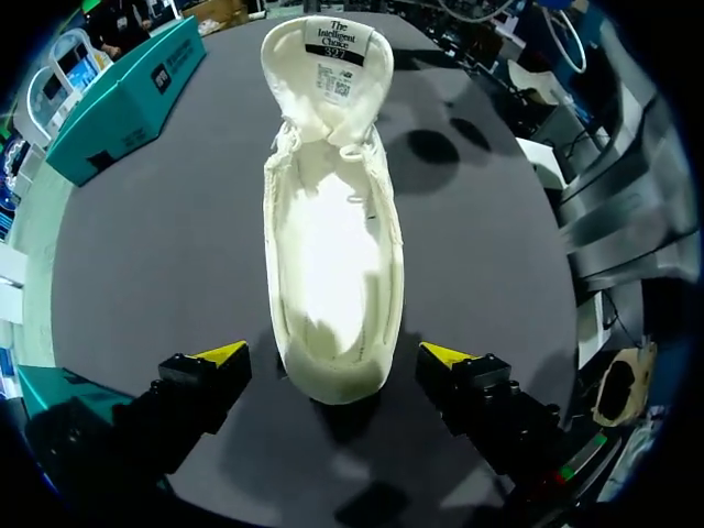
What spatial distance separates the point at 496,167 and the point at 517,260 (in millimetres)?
135

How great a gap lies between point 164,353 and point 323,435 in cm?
18.6

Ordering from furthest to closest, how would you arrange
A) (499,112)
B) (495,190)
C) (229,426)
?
(499,112)
(495,190)
(229,426)

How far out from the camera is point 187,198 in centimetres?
22.7

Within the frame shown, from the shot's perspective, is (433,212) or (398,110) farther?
(398,110)

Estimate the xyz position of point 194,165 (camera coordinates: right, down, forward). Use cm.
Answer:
(-19.6, -12.8, 23.9)

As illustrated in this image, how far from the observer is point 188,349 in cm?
18.6

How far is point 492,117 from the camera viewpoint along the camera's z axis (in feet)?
0.947

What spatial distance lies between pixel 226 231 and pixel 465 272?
0.251 m

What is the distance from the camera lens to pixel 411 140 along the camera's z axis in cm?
25.7

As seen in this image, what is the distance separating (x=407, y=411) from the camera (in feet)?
0.593

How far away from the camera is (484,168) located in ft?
0.829

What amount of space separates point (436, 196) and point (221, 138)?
0.936 feet

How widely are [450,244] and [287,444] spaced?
0.259 metres

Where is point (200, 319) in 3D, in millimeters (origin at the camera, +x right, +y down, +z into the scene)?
(-142, 56, 195)

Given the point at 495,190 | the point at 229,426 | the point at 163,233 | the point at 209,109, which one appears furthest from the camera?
the point at 209,109

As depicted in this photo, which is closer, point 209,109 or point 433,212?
point 433,212

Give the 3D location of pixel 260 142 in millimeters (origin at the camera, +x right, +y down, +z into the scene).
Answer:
(-104, -150, 249)

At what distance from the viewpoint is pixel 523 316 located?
20.5 cm

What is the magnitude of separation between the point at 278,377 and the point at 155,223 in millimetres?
236

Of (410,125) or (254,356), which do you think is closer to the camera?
(254,356)

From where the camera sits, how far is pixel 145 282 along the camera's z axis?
199 millimetres

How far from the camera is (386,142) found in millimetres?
253
